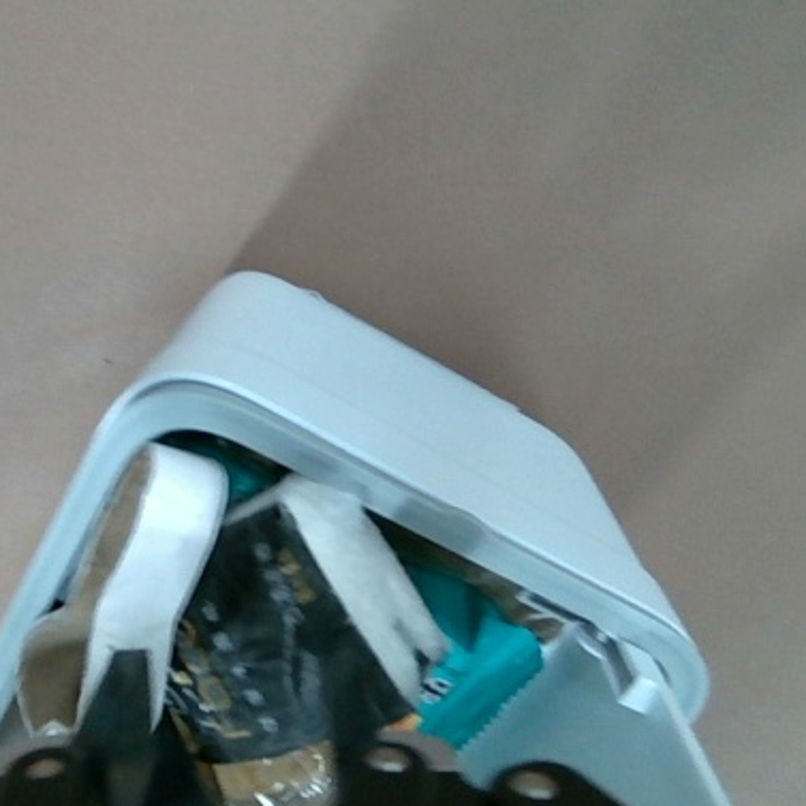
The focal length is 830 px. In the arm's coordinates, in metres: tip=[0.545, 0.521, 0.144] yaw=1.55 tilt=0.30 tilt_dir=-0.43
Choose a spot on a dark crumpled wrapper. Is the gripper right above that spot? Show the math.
Dark crumpled wrapper: at (242, 625)
Going straight down, the gripper lands at: (249, 635)
Error right in the image ≈ -0.002 m
Error up in the image ≈ 0.002 m
Image right, in the arm's axes = (cos(yaw), sin(yaw)) = (cos(1.55), sin(1.55)) = (0.021, 1.000)
Image up, in the arm's axes = (-sin(yaw), cos(yaw)) = (-1.000, 0.021)
Move = error right · image right + error up · image up = -0.002 · (0.021, 1.000) + 0.002 · (-1.000, 0.021) = (-0.002, -0.002) m
Target = tip + move = (0.545, 0.521) + (-0.002, -0.002) = (0.543, 0.519) m
Length of the move = √((-0.002)² + (-0.002)²) = 0.003 m
Lined up (within 0.02 m)? 0.003 < 0.02, so yes
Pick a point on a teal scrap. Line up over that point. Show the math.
Teal scrap: at (477, 678)
Going straight down, the gripper lands at: (249, 635)
Error right in the image ≈ 0.053 m
Error up in the image ≈ -0.027 m
Image right, in the arm's axes = (cos(yaw), sin(yaw)) = (cos(1.55), sin(1.55)) = (0.021, 1.000)
Image up, in the arm's axes = (-sin(yaw), cos(yaw)) = (-1.000, 0.021)
Move = error right · image right + error up · image up = 0.053 · (0.021, 1.000) + (-0.027) · (-1.000, 0.021) = (0.028, 0.052) m
Target = tip + move = (0.545, 0.521) + (0.028, 0.052) = (0.573, 0.573) m
Length of the move = √(0.028² + 0.052²) = 0.059 m
Already lined up (within 0.02 m)? 0.059 ≥ 0.02, so no
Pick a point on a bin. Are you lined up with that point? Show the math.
Bin: at (349, 379)
Going straight down, the gripper lands at: (249, 635)
Error right in the image ≈ 0.018 m
Error up in the image ≈ 0.038 m
Image right, in the arm's axes = (cos(yaw), sin(yaw)) = (cos(1.55), sin(1.55)) = (0.021, 1.000)
Image up, in the arm's axes = (-sin(yaw), cos(yaw)) = (-1.000, 0.021)
Move = error right · image right + error up · image up = 0.018 · (0.021, 1.000) + 0.038 · (-1.000, 0.021) = (-0.038, 0.019) m
Target = tip + move = (0.545, 0.521) + (-0.038, 0.019) = (0.507, 0.540) m
Length of the move = √((-0.038)² + 0.019²) = 0.042 m
Lined up (within 0.02 m)? 0.042 ≥ 0.02, so no
